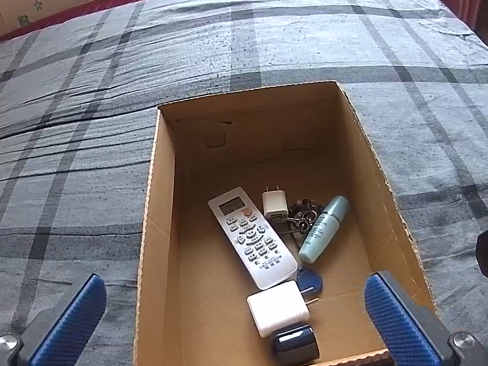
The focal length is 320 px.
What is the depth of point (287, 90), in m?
0.347
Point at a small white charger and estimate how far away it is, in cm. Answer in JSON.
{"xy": [279, 307], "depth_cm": 27.6}
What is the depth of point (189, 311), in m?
0.312
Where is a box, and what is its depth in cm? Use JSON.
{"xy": [299, 138], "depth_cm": 40.3}
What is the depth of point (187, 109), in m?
0.361
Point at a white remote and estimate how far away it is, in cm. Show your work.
Location: (259, 247)
Edges: (234, 248), (270, 226)
Apparent size = sqrt((270 - 234)^2 + (248 - 226)^2) = 42 px
True size ≈ 4.6 cm
Distance = focal length * true size / apparent size = 320 * 4.6 / 42 = 35.0 cm
